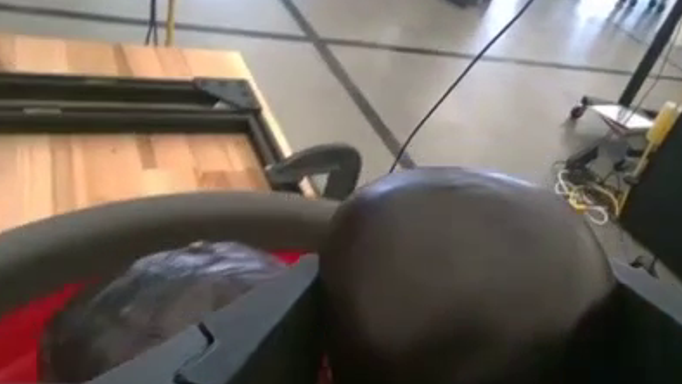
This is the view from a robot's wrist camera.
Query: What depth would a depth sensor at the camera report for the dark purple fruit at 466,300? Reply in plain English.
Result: 0.08 m.
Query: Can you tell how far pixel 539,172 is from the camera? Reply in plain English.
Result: Somewhere near 2.52 m.
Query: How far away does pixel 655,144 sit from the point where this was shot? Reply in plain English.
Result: 2.27 m.
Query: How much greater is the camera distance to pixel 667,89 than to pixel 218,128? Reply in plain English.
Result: Close to 2.91 m.
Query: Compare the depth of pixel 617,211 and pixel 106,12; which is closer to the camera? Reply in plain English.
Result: Pixel 617,211, I think.
